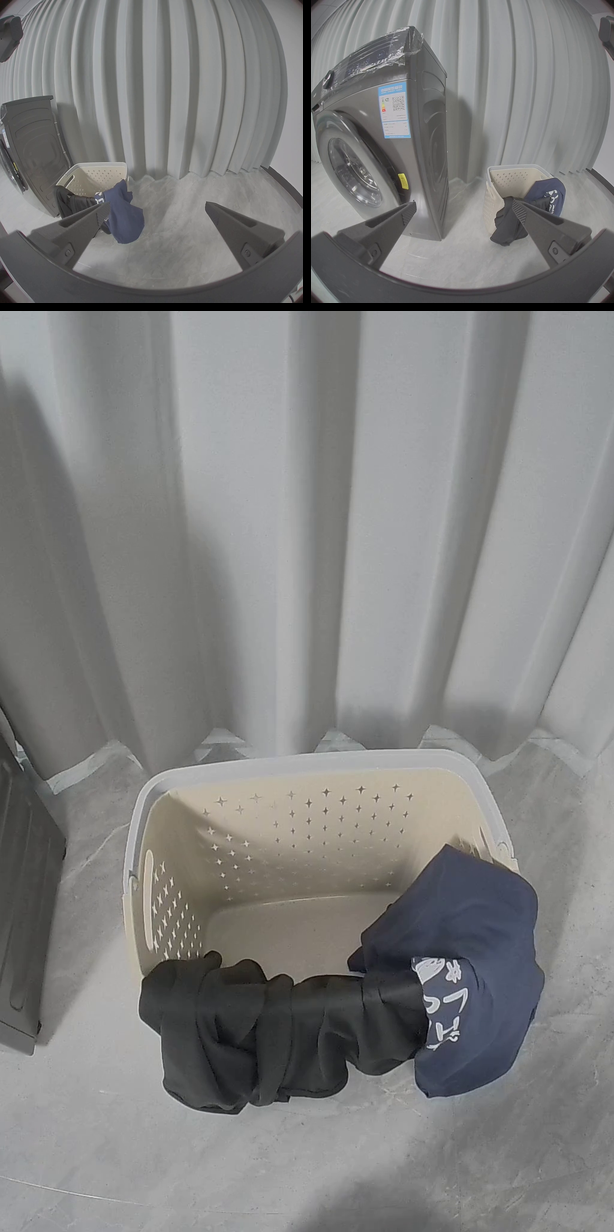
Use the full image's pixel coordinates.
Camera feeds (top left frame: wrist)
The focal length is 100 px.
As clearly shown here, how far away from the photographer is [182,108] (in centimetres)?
67.2

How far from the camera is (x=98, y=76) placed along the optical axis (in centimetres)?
57.5

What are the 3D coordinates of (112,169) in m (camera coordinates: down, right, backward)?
(0.109, -0.241, -0.615)

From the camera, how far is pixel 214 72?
0.54 meters

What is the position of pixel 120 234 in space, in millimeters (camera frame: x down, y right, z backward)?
(388, -148, -388)

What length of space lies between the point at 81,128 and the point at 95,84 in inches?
14.22

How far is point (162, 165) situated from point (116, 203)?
0.58 m

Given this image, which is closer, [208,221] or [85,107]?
[208,221]

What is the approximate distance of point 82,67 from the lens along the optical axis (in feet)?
1.82

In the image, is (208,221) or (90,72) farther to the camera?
(90,72)

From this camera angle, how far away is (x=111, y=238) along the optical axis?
0.48 m

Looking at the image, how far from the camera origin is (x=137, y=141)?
79.3 centimetres

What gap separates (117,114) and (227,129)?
0.91 metres

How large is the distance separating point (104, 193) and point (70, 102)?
839 millimetres

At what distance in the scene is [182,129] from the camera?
732 mm

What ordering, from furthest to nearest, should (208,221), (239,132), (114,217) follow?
(239,132) → (208,221) → (114,217)

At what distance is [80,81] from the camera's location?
1.936ft

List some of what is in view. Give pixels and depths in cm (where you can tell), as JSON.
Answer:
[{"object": "cream laundry basket", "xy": [97, 177], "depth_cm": 64.0}, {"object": "black garment", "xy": [69, 202], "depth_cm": 37.2}, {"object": "dark grey washing machine", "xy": [28, 146]}]
